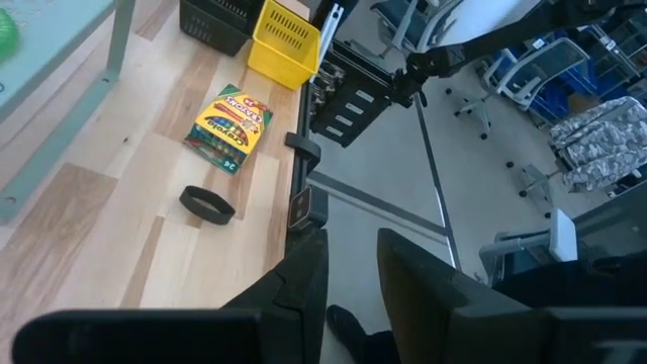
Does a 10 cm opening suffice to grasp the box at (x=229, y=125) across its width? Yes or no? yes
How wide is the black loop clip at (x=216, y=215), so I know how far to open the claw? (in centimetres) I'd estimate 2.8 cm.
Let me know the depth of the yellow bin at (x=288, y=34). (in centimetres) 61.7 cm from the camera.
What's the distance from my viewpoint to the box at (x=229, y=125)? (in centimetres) Roughly 40.3 cm from the viewpoint.
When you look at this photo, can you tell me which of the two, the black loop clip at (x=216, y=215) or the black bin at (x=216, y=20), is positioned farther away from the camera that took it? The black bin lies farther out.
